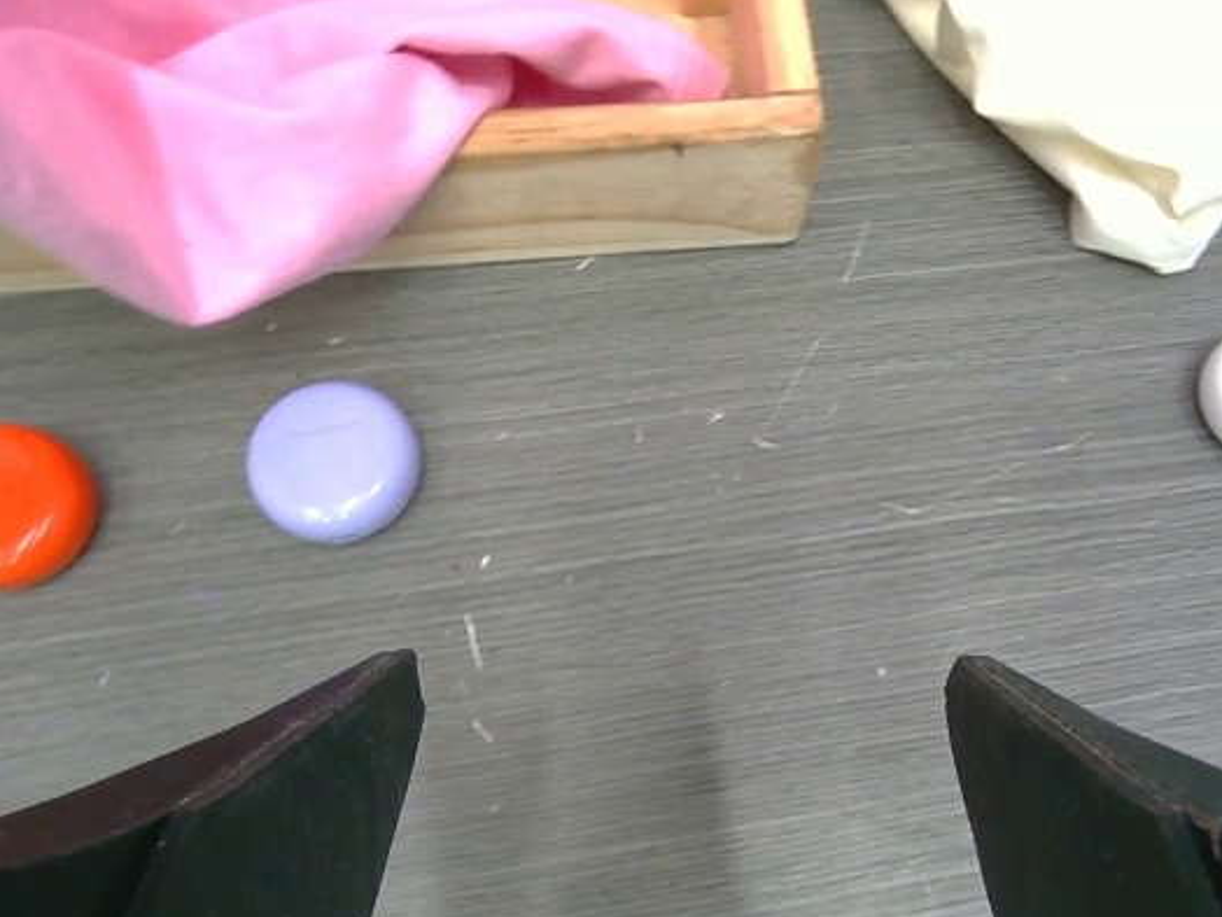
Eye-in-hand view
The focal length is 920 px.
I'm about to grab the lilac round disc. How wide is it? (Unit: mm) Use a full sentence.
The width of the lilac round disc is 49 millimetres.
How far does the lilac round disc lie from the point of view of this shot? (Unit: mm) Use a full sentence.
The lilac round disc has a depth from the camera of 263 millimetres.
